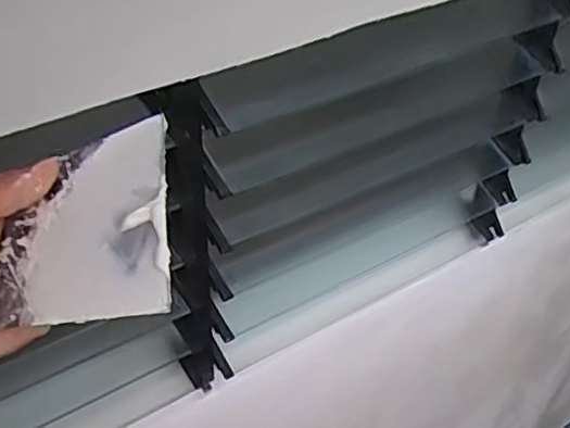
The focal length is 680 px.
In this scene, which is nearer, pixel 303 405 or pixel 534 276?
pixel 303 405

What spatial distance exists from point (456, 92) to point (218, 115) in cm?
42.8

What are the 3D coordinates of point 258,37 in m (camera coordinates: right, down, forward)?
(-0.026, -0.179, 0.692)

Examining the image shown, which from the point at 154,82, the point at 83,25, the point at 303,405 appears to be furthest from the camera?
the point at 303,405

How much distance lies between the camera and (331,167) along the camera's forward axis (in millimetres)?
1028

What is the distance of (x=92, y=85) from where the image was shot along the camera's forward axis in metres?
0.606

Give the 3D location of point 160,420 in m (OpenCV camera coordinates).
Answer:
(-0.204, 0.337, 1.110)

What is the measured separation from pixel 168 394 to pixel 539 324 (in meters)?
1.417

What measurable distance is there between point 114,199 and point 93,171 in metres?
0.036

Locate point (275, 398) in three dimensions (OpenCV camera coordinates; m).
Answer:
(-0.018, 0.339, 1.255)

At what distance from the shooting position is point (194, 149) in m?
0.736

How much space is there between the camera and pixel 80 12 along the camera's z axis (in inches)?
17.60

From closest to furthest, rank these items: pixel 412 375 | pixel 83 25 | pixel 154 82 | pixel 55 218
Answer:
pixel 55 218 < pixel 83 25 < pixel 154 82 < pixel 412 375

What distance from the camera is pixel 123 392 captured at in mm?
956

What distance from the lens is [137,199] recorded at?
0.383m

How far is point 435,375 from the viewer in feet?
5.844

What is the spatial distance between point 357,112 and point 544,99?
20.17 inches

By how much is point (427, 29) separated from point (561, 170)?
2.521 feet

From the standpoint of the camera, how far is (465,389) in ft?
6.714

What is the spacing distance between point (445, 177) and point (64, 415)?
73.3 centimetres

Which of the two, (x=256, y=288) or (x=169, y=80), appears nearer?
(x=169, y=80)

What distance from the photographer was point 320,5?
2.336 feet

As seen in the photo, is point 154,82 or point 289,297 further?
point 289,297
